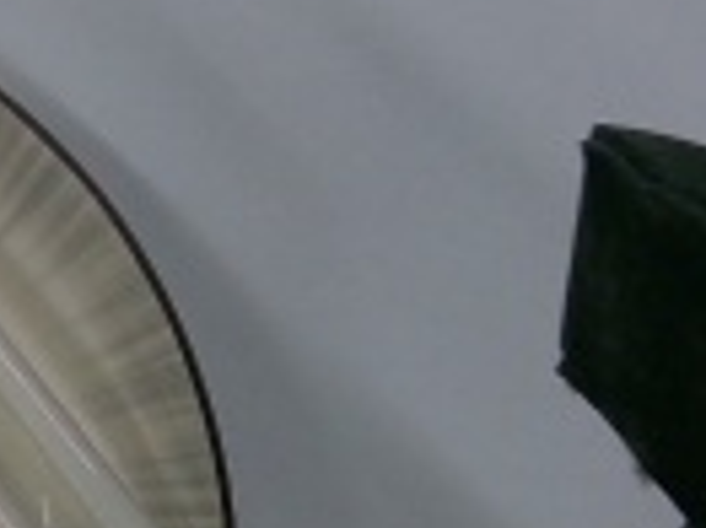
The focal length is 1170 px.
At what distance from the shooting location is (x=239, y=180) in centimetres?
20.5

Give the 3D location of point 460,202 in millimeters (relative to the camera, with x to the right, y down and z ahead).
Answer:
(18, -11, 216)

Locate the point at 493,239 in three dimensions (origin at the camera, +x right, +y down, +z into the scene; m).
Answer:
(0.023, -0.005, 0.217)

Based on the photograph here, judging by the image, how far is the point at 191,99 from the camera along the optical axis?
20.5cm

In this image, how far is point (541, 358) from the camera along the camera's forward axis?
0.709 feet

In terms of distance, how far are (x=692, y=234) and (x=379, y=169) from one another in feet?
0.405

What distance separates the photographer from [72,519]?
7.09 inches

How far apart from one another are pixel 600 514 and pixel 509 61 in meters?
0.080

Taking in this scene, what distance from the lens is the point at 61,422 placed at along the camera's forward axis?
180 millimetres

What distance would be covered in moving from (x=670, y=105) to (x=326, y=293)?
0.246 feet

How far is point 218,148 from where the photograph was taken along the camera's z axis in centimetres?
20.5

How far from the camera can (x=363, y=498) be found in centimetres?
20.4

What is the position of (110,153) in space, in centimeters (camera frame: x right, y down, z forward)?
(-4.2, -1.9, 19.9)

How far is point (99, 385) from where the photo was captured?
0.587 ft

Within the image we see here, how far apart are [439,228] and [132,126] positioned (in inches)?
2.23

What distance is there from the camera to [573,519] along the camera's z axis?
21.4 cm

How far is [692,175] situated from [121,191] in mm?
120
